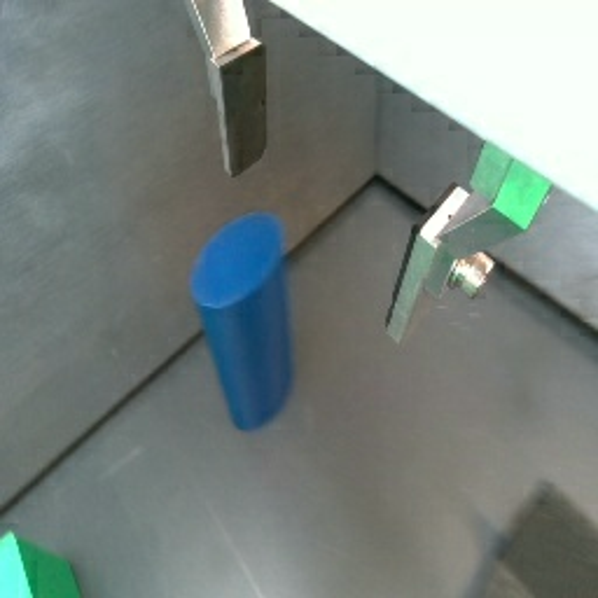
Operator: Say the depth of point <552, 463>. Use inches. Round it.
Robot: 9 inches.
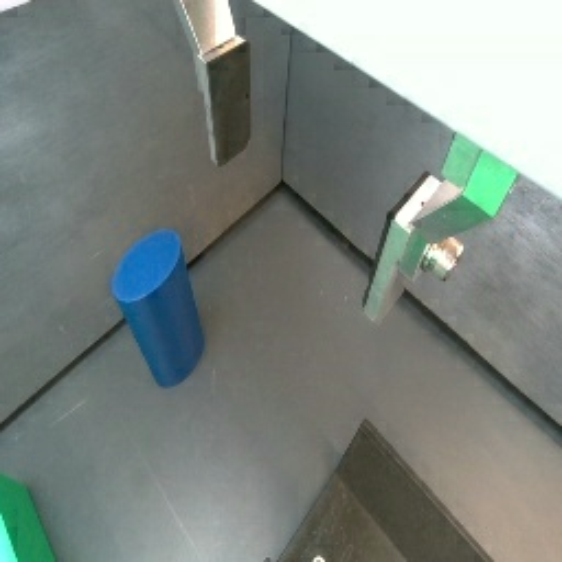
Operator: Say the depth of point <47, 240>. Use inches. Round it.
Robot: 11 inches.
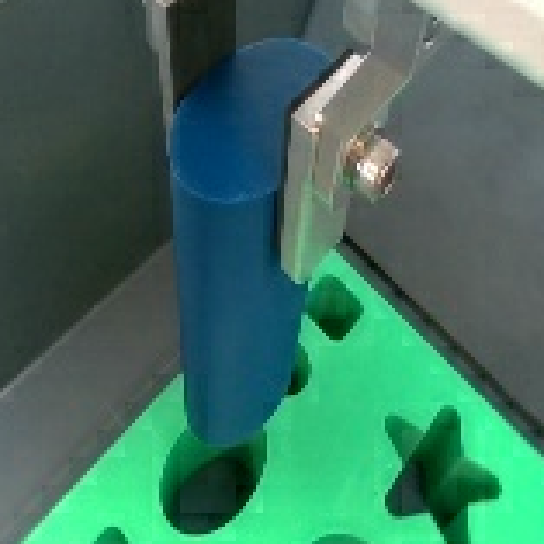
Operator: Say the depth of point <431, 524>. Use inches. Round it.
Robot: 10 inches.
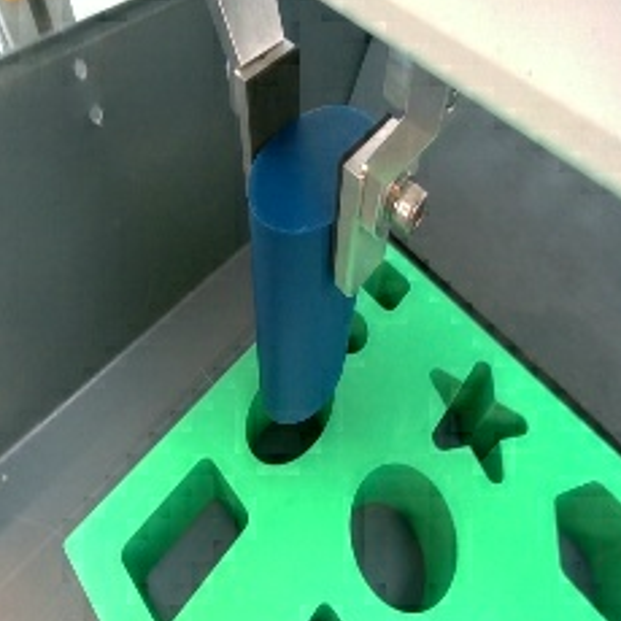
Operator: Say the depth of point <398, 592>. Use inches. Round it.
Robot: 9 inches.
